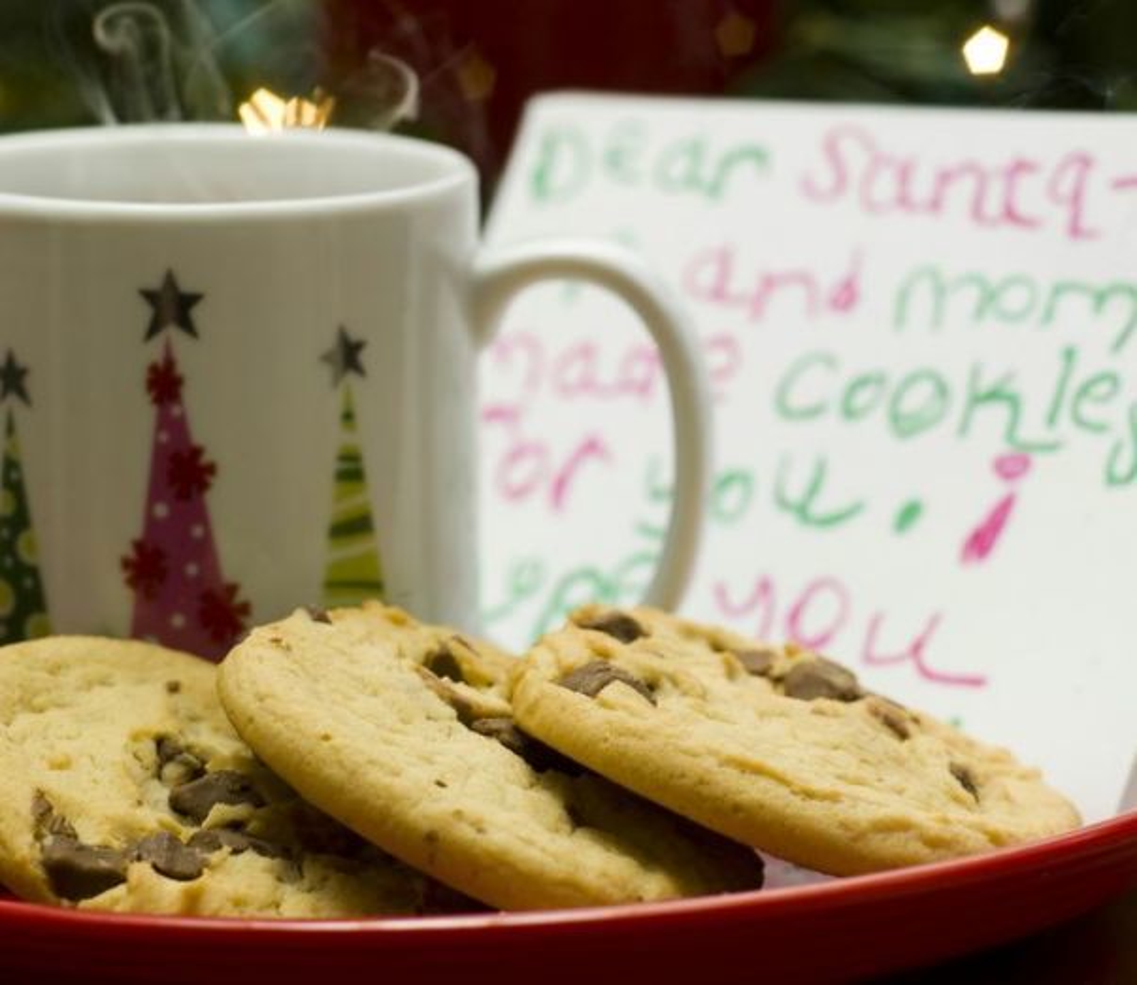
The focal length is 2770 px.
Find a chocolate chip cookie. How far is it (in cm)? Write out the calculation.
Position in the image: (772, 748)
Edge pixels: (523, 663), (1071, 827)
Span in the image = √((1071 - 523)² + (827 - 663)²) = 572 px
True span ≈ 7.5 cm
Depth = focal length × true span / span in the image = 2770 × 7.5 / 572 = 36.3 cm
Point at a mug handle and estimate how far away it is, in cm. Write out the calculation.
Position in the image: (674, 353)
Edge pixels: (549, 240), (696, 553)
Span in the image = √((696 - 549)² + (553 - 240)²) = 346 px
True span ≈ 5.6 cm
Depth = focal length × true span / span in the image = 2770 × 5.6 / 346 = 44.8 cm
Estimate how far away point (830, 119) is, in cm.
53.2
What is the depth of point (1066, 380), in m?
0.469
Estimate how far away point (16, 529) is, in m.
0.420
